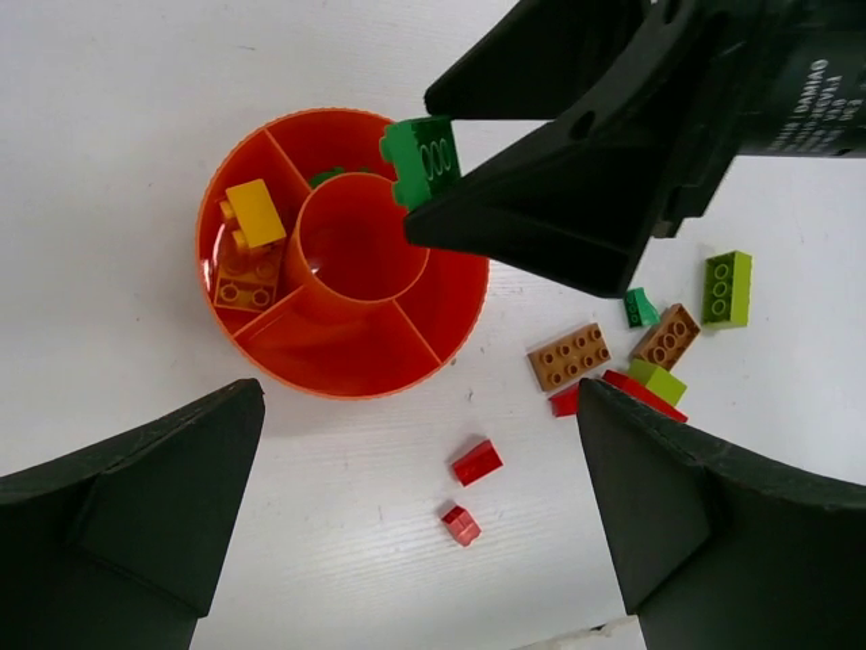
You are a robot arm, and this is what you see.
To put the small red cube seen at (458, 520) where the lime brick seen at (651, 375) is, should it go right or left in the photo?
right
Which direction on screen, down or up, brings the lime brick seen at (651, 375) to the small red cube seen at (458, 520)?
down
